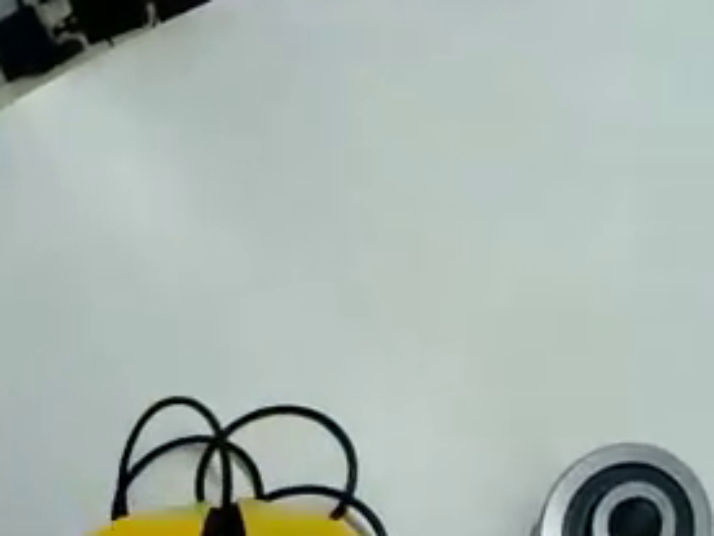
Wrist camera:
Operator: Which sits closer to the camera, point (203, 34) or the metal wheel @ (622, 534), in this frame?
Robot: the metal wheel @ (622, 534)
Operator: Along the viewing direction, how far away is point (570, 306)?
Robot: approximately 165 millimeters
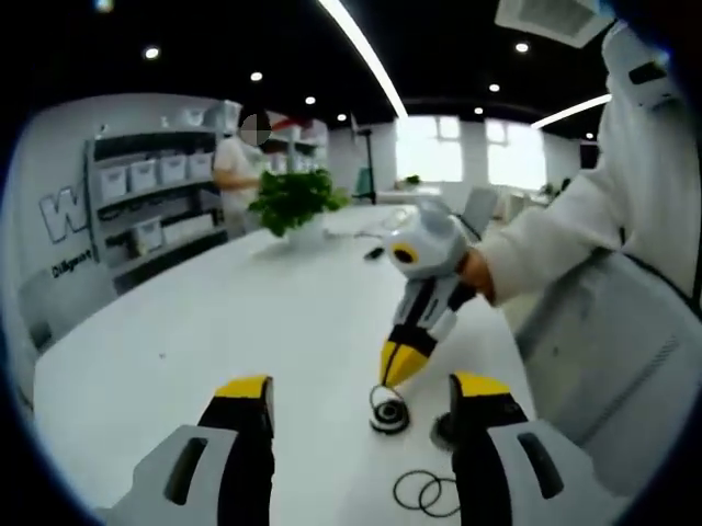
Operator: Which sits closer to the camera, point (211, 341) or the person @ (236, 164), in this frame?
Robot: point (211, 341)
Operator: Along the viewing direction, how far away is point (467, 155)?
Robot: approximately 4262 millimeters
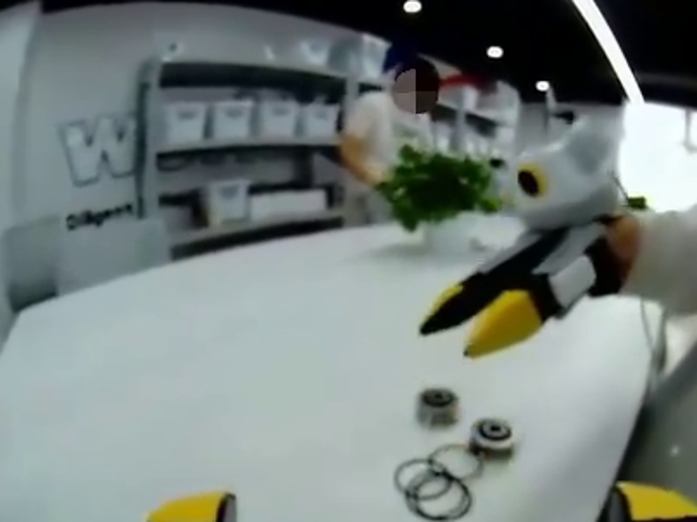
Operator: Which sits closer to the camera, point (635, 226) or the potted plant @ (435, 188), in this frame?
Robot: point (635, 226)
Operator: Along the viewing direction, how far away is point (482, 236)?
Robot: approximately 1292 millimeters
